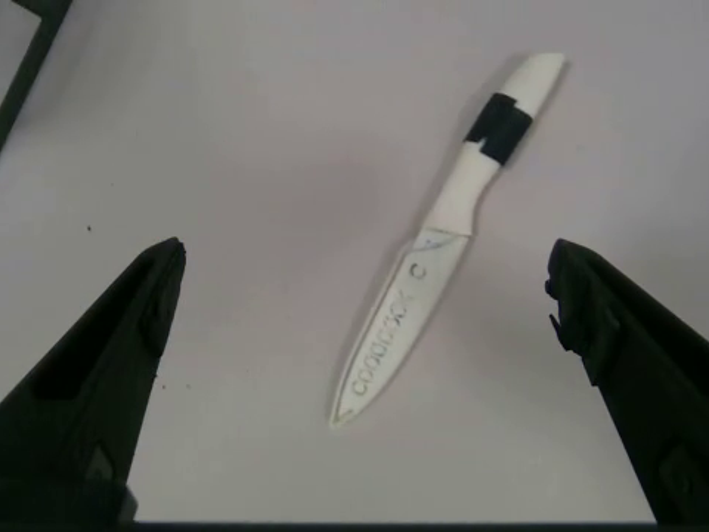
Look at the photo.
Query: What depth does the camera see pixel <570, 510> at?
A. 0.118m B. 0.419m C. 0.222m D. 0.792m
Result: C
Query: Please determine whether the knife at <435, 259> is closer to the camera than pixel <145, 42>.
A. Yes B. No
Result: A
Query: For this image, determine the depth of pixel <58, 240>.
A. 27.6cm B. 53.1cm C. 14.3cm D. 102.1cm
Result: A
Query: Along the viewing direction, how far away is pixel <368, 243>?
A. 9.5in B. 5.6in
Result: A
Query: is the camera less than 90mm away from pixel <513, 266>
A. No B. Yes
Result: A
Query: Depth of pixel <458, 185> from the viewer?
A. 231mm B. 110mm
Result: A
